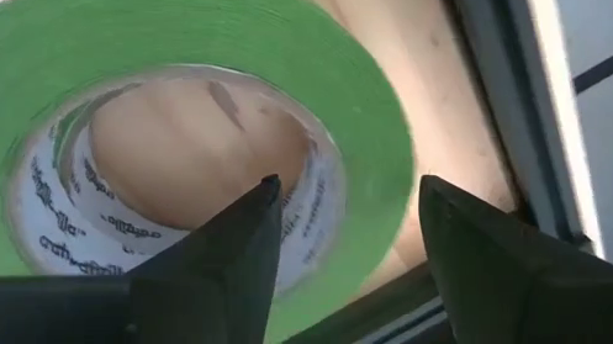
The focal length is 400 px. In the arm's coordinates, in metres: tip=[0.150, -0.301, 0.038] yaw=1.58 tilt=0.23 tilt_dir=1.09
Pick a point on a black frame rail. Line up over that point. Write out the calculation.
Black frame rail: pixel (481, 48)
Where the gripper would land: (355, 189)
Error right in the image ≈ 0.053 m
Error up in the image ≈ 0.028 m
Image right, in the arm's axes = (cos(yaw), sin(yaw)) = (cos(1.58), sin(1.58)) = (-0.009, 1.000)
Image up, in the arm's axes = (-sin(yaw), cos(yaw)) = (-1.000, -0.009)
Move = error right × image right + error up × image up = 0.053 × (-0.009, 1.000) + 0.028 × (-1.000, -0.009) = (-0.028, 0.053) m
Target = tip + move = (0.150, -0.301) + (-0.028, 0.053) = (0.122, -0.248) m
Length of the move = √((-0.028)² + 0.053²) = 0.060 m
Already lined up (within 0.02 m)? 0.060 ≥ 0.02, so no
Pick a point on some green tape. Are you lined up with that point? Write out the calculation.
Green tape: pixel (173, 122)
Where the gripper would land: (355, 189)
Error right in the image ≈ -0.053 m
Error up in the image ≈ 0.002 m
Image right, in the arm's axes = (cos(yaw), sin(yaw)) = (cos(1.58), sin(1.58)) = (-0.009, 1.000)
Image up, in the arm's axes = (-sin(yaw), cos(yaw)) = (-1.000, -0.009)
Move = error right × image right + error up × image up = -0.053 × (-0.009, 1.000) + 0.002 × (-1.000, -0.009) = (-0.002, -0.053) m
Target = tip + move = (0.150, -0.301) + (-0.002, -0.053) = (0.148, -0.354) m
Length of the move = √((-0.002)² + (-0.053)²) = 0.053 m
Lined up (within 0.02 m)? 0.053 ≥ 0.02, so no
